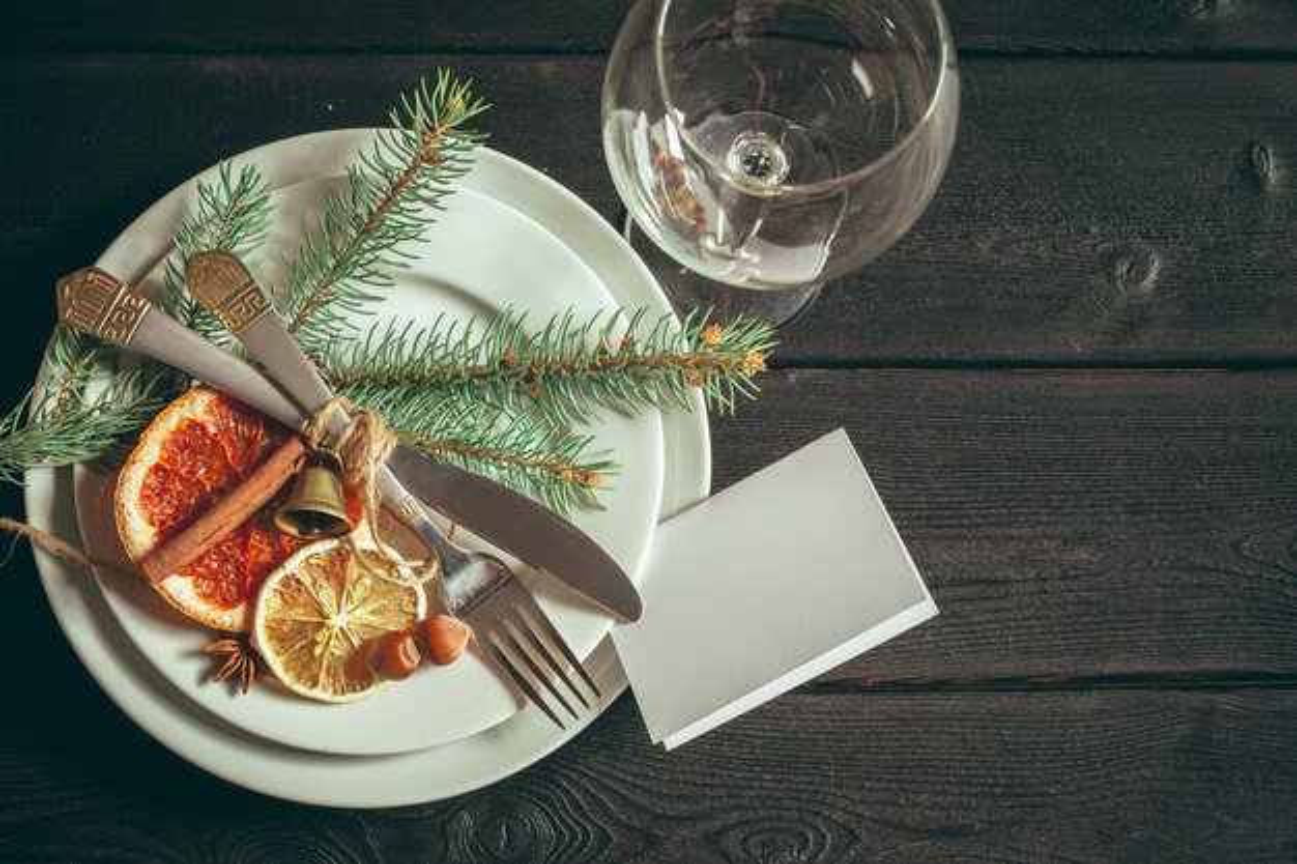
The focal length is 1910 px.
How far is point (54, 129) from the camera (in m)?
0.766
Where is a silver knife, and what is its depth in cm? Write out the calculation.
Position in the image: (423, 475)
Endpoints: (59, 280), (639, 595)
Size in the image = sqrt((639 - 59)^2 + (595 - 280)^2) = 660 px
True size: about 23.4 cm
Depth = focal length * true size / size in the image = 1910 * 23.4 / 660 = 67.7 cm
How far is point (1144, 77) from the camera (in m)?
0.789
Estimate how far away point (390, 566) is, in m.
0.687
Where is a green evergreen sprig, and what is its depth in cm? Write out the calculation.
Position in the image: (562, 363)
Endpoints: (322, 363), (769, 351)
Size in the image = sqrt((769 - 322)^2 + (363 - 351)^2) = 447 px
True size: about 16.1 cm
Depth = focal length * true size / size in the image = 1910 * 16.1 / 447 = 68.8 cm
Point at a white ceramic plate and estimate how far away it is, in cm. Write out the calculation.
Position in the image: (313, 765)
Endpoints: (208, 765), (612, 231)
Size in the image = sqrt((612 - 208)^2 + (765 - 231)^2) = 670 px
True size: about 24.8 cm
Depth = focal length * true size / size in the image = 1910 * 24.8 / 670 = 70.7 cm
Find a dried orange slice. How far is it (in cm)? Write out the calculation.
Position in the image: (187, 487)
Endpoints: (187, 392), (220, 628)
Size in the image = sqrt((220 - 187)^2 + (628 - 392)^2) = 238 px
True size: about 8.4 cm
Depth = focal length * true size / size in the image = 1910 * 8.4 / 238 = 67.4 cm
